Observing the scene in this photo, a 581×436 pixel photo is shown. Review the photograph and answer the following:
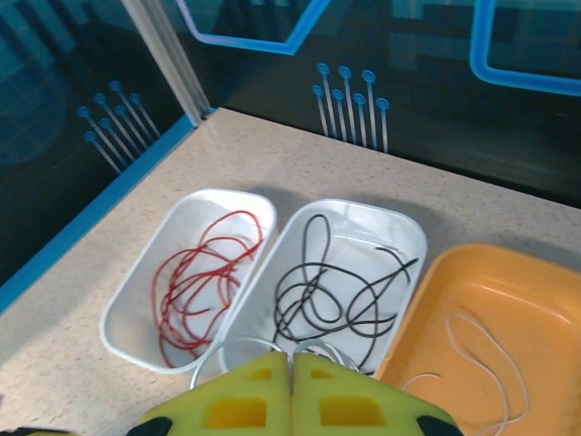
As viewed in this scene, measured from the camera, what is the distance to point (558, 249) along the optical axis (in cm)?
44.1

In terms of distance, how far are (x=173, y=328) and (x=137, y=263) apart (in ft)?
0.311

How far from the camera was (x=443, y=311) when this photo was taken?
1.390 ft

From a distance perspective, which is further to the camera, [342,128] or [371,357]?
[342,128]

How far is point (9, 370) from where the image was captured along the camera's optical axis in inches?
20.80

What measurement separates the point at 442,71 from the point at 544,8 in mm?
116

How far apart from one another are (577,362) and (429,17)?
0.371 m

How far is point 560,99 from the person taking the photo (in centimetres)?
40.0

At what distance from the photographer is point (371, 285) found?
464 mm

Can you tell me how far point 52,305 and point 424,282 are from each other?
1.744ft

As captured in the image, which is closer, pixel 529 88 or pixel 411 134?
pixel 529 88

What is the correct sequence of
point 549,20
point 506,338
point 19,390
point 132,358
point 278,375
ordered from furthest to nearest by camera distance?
point 19,390 > point 132,358 > point 506,338 > point 549,20 > point 278,375

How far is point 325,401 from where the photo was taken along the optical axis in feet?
0.226

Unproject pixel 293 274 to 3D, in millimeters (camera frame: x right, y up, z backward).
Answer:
(3, -71, -501)

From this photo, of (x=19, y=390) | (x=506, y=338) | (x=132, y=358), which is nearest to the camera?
(x=506, y=338)

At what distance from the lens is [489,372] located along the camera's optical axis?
37.8 cm

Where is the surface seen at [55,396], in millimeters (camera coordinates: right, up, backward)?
(-296, -225, -486)

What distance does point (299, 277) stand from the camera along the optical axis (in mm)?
499

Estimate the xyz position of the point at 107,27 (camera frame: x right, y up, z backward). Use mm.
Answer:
(-304, 316, -654)

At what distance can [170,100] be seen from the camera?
799 mm

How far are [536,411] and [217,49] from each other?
2.176 feet

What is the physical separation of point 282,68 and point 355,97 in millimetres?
129

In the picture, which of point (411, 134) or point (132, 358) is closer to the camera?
point (132, 358)
